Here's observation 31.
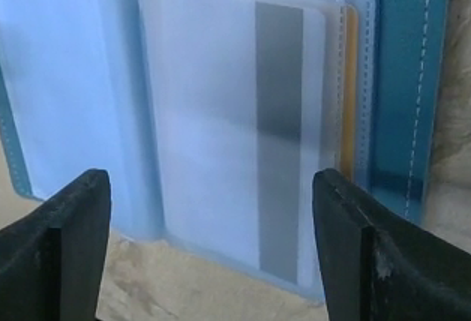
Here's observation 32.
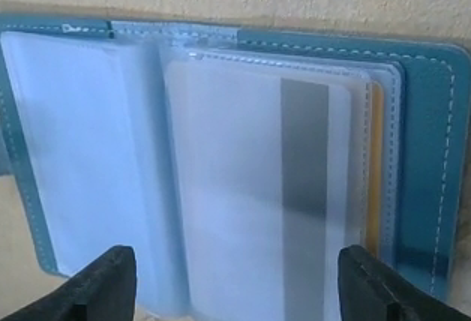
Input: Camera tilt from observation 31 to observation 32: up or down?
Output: Up.
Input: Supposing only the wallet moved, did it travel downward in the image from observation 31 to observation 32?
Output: Yes.
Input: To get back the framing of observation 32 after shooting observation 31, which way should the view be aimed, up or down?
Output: Up.
